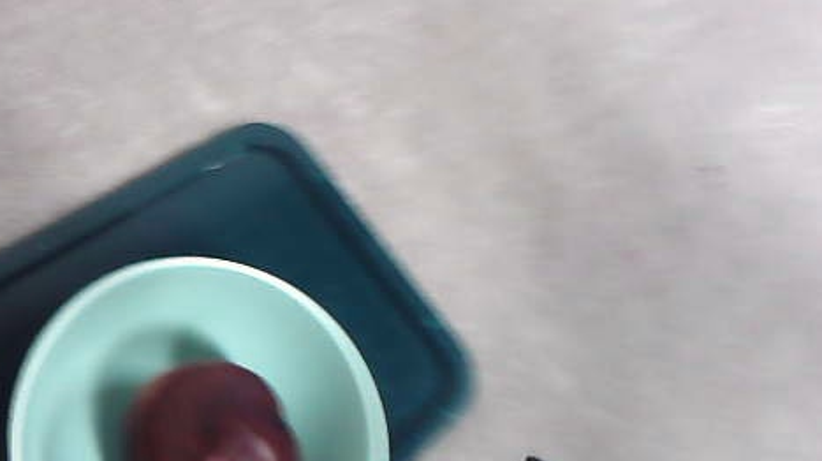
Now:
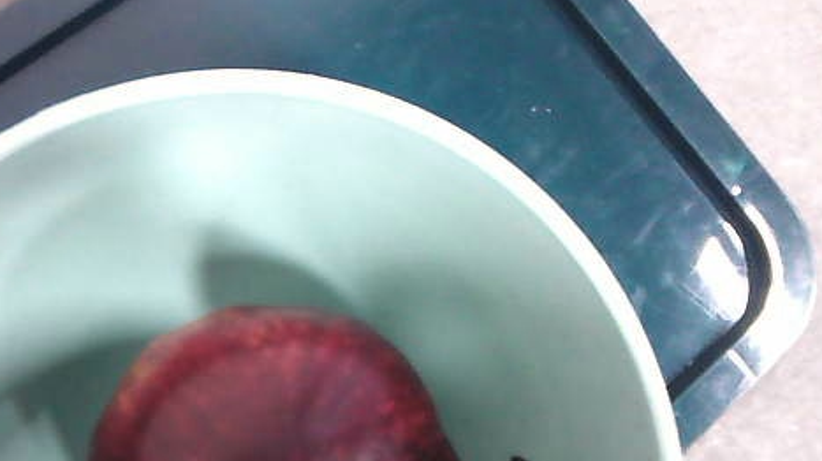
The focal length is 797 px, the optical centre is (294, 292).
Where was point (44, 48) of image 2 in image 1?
[84, 238]
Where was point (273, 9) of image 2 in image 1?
[203, 227]
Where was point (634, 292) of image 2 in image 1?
[385, 385]
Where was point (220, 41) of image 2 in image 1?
[175, 241]
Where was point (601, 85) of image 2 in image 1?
[369, 278]
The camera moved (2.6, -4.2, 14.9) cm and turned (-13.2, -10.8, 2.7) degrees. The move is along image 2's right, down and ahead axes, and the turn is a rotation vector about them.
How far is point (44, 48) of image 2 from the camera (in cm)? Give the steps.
In image 1: (84, 238)
Lens distortion: small
Without the rotation = (84, 238) rotated by (13.2, 10.8, -2.7) degrees = (227, 58)
Parallax in x = 227 − 44 = 183 px
Pixels from centre = 227 − 294 = -67 px
Depth = (focal length × move right − pixels from centre × move ahead) / parallax = (797 × 2.6 − (-67) × 14.9) / 183 = (2072.2 − (-998.3)) / 183 = 3070.5 / 183 = 16.8 cm
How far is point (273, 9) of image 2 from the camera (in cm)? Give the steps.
In image 1: (203, 227)
Lens distortion: small
Without the rotation = (203, 227) rotated by (13.2, 10.8, -2.7) degrees = (346, 36)
Parallax in x = 346 − 273 = 73 px
Pixels from centre = 346 − 294 = 52 px
Depth = (focal length × move right − pixels from centre × move ahead) / parallax = (797 × 2.6 − 52 × 14.9) / 73 = (2072.2 − 774.8) / 73 = 1297.4 / 73 = 17.8 cm
